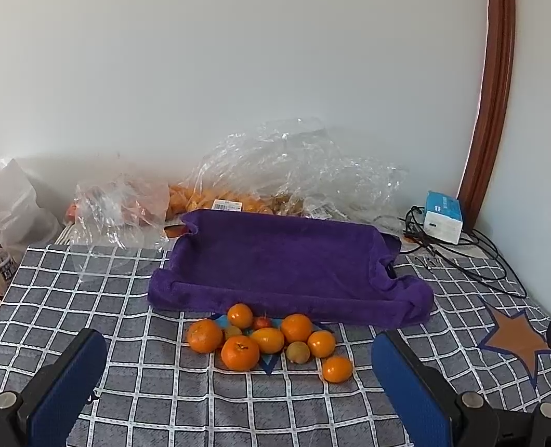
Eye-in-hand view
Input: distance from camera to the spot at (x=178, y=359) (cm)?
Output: 33.0cm
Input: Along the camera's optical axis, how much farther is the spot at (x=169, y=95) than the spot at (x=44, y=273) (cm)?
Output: 17.7cm
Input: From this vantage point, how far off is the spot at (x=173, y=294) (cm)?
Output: 38.5cm
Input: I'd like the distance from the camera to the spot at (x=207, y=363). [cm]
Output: 33.4cm
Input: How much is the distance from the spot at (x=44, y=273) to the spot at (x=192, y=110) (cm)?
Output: 41.7cm
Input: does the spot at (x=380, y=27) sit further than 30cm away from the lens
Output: yes
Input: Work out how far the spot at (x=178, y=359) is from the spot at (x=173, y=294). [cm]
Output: 8.8cm
